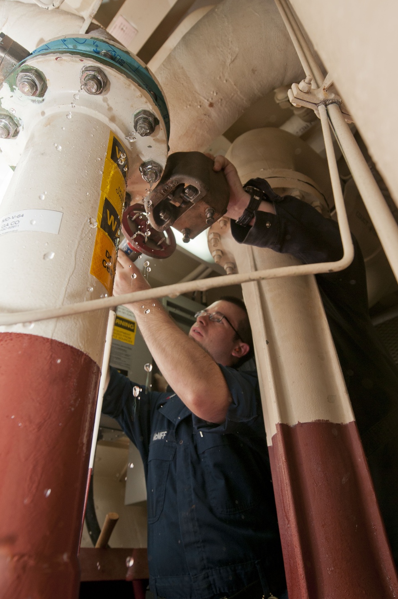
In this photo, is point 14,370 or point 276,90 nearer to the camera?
point 14,370

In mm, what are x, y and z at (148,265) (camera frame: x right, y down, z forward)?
(-219, -147, 1573)

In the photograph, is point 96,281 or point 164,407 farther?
point 164,407

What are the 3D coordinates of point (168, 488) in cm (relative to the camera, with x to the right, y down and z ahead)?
(-10, 60, 117)

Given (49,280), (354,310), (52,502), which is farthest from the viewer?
(354,310)

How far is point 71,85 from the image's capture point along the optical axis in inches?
24.4

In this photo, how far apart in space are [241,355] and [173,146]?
2.78ft

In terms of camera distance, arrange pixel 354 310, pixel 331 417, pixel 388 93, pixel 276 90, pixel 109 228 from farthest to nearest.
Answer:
pixel 276 90 → pixel 354 310 → pixel 331 417 → pixel 109 228 → pixel 388 93

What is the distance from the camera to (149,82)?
691 millimetres

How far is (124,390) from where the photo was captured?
1.46 metres

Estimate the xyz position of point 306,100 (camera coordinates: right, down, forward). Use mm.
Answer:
(178, -329, 604)

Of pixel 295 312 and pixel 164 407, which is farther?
pixel 164 407

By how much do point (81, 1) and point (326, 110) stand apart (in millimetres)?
826

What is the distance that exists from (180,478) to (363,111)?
1.10 meters

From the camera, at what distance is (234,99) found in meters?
1.16

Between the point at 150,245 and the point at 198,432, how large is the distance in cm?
63

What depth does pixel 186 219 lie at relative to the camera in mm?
977

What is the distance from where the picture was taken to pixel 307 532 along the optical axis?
0.69 meters

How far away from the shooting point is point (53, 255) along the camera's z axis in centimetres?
46

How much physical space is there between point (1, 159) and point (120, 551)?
147cm

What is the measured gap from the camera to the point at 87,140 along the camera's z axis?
59cm

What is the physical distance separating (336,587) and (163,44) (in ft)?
4.77

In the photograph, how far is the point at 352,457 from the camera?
0.76 metres
